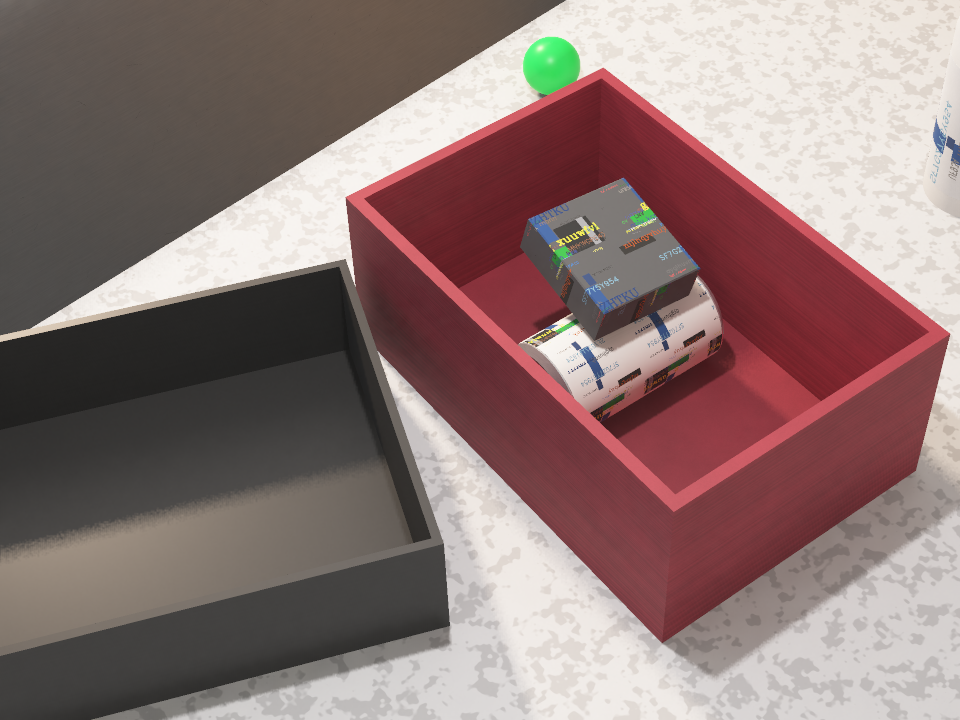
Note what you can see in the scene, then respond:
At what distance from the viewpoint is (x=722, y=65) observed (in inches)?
51.24

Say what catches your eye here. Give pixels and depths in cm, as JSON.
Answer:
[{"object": "ball", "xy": [551, 64], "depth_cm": 125.2}]

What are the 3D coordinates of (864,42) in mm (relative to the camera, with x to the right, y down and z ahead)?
(293, -242, 1316)

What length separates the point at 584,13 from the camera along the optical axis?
1350 millimetres

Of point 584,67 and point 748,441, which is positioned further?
point 584,67

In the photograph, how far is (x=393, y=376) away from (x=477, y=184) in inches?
5.24

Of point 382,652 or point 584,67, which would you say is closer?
point 382,652

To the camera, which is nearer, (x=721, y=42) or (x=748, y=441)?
(x=748, y=441)

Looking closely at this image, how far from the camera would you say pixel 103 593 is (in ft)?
3.24

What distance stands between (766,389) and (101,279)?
2.181 feet

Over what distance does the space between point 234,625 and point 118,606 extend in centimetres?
10.3

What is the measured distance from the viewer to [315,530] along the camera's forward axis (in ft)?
3.33

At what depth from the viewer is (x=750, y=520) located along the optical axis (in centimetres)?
93.2

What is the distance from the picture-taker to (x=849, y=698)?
3.054 feet

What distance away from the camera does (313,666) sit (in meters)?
0.95

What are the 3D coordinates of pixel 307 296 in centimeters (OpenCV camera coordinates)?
(-10.7, -3.9, 106.6)

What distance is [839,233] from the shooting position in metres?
1.18

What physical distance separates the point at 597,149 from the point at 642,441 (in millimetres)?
214
